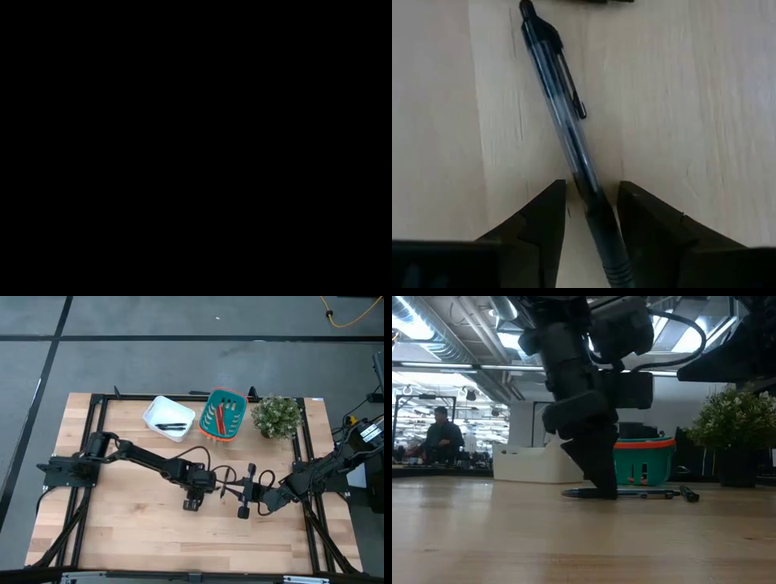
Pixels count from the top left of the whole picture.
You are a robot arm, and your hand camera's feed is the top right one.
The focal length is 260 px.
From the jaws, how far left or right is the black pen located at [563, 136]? 1.1 centimetres left to line up with the black pen located at [563, 136].
